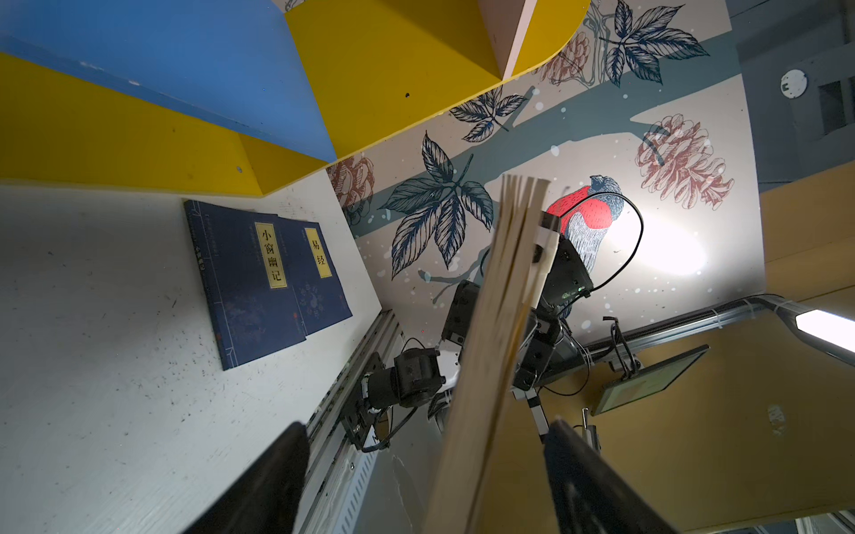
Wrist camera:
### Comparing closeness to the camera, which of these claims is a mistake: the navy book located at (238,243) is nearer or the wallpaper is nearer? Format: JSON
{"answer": "the wallpaper is nearer"}

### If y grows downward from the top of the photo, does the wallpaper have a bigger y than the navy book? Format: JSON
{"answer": "no"}

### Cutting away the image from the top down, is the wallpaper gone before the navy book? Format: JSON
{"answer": "yes"}

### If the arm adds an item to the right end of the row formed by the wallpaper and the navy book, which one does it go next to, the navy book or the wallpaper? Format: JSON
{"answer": "the wallpaper"}

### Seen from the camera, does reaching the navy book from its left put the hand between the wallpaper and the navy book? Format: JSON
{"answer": "no"}

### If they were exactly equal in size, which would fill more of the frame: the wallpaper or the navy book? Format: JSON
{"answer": "the navy book"}

